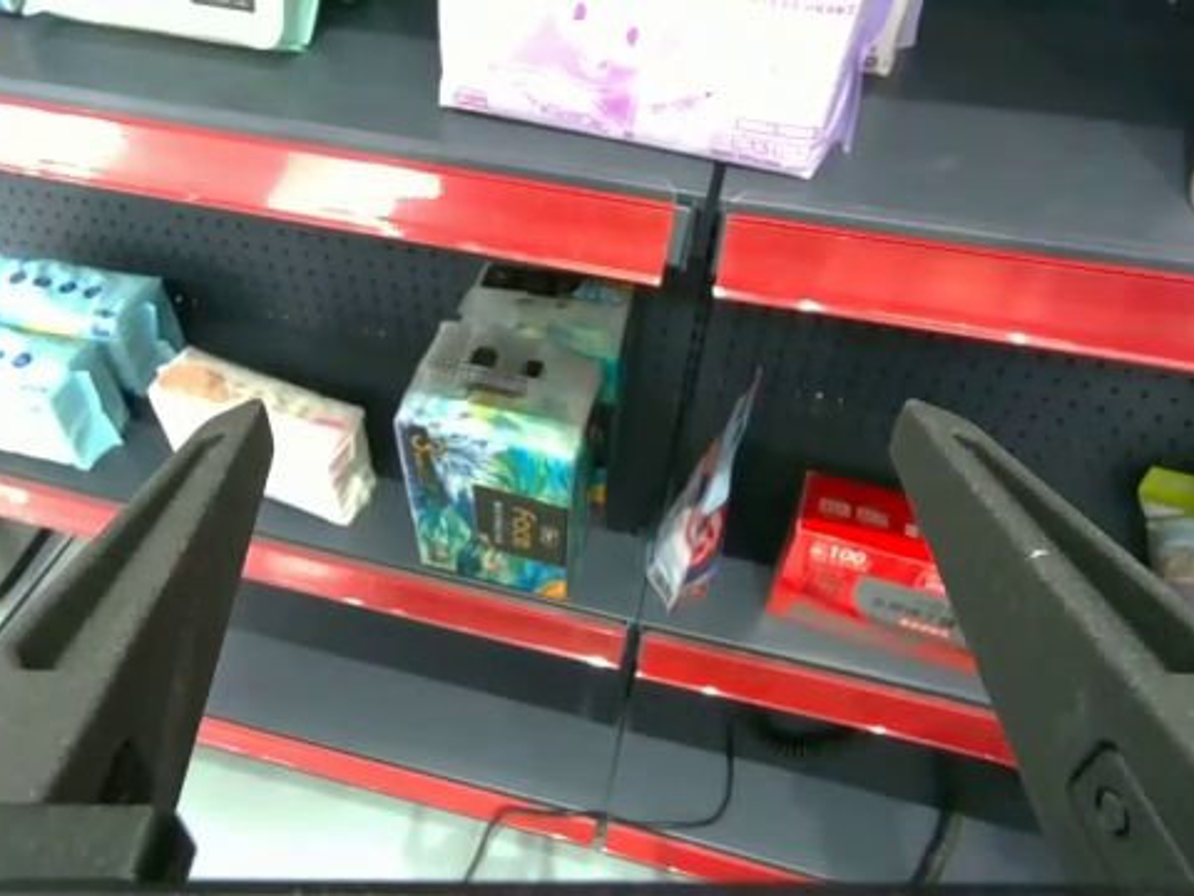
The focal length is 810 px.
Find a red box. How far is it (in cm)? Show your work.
Location: (856, 558)
Endpoints: (865, 622), (887, 492)
Span in the image = sqrt((887 - 865)**2 + (622 - 492)**2) = 132 px
True span ~ 10.4 cm
Depth = focal length * true span / span in the image = 810 * 10.4 / 132 = 63.8 cm
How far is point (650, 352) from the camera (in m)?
0.774
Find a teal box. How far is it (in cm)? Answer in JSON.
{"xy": [496, 406], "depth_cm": 56.8}
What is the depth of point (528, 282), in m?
0.667
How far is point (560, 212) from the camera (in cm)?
39.6
